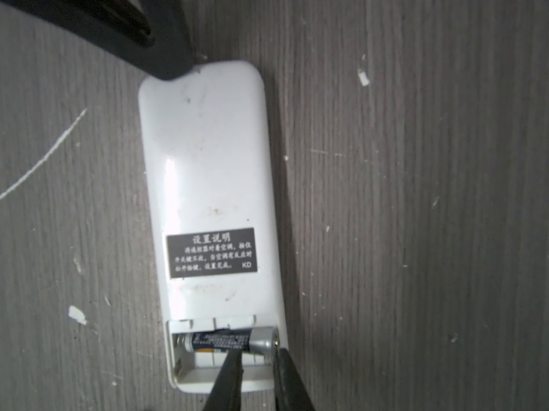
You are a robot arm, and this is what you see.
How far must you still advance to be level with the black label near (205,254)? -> Roughly 2.5 centimeters.
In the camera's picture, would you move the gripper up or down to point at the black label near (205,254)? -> Up.
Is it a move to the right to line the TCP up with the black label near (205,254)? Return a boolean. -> False
